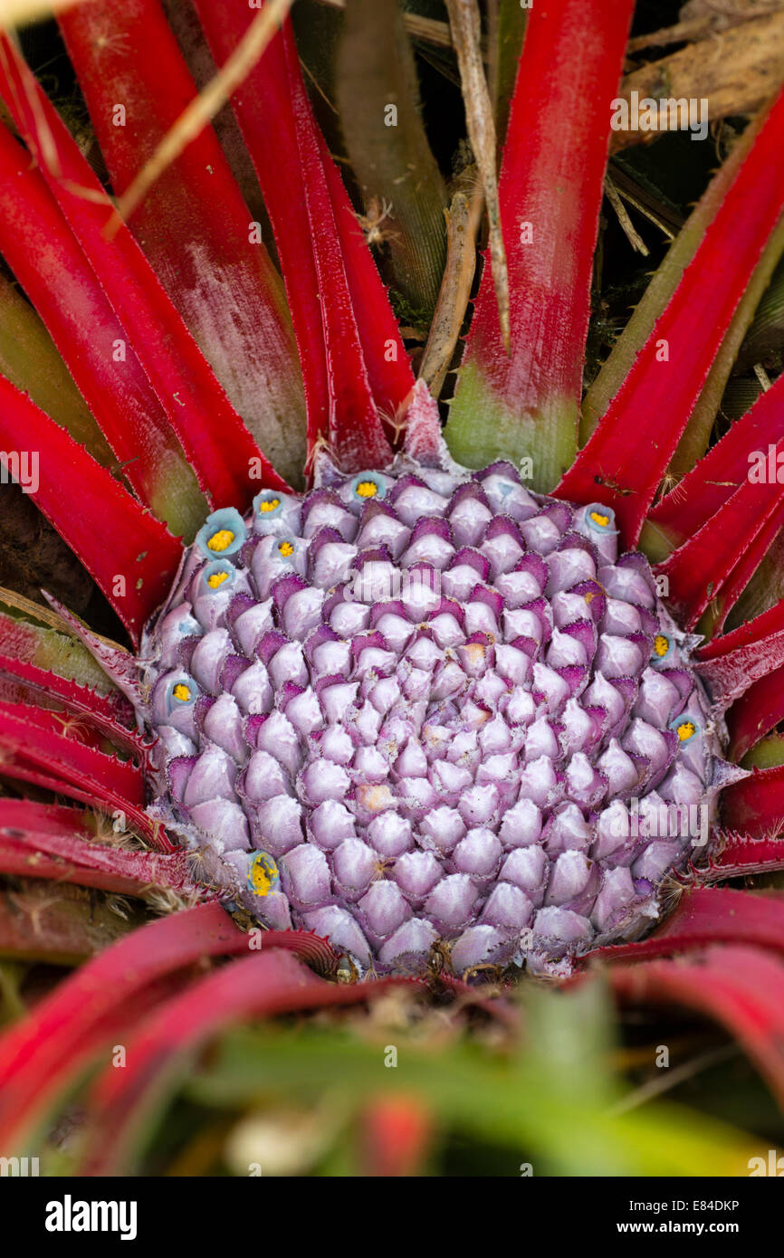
the spiral bud arrangement located at [432, 719] aperture needed (centimetres):
6.5
the spiral bud arrangement located at [432, 719] z-depth (centimetres):
16.7
